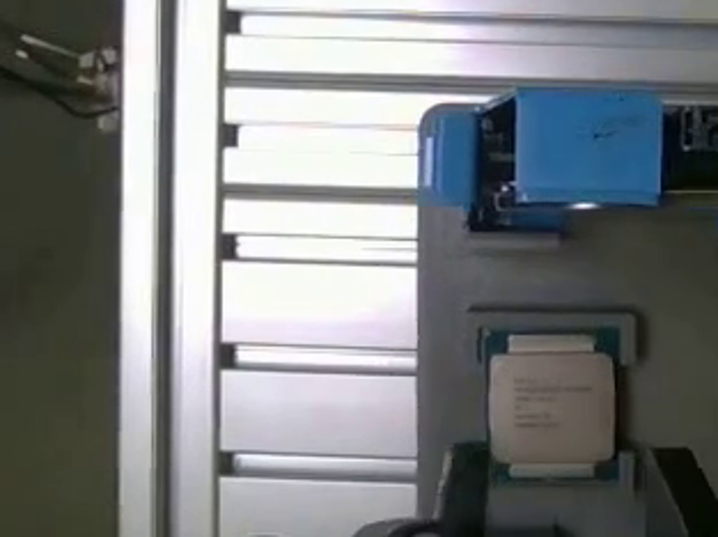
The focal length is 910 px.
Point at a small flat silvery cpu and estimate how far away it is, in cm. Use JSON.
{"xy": [553, 405], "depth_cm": 30.2}
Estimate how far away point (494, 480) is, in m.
0.31
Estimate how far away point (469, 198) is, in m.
0.16
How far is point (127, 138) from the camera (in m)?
0.32
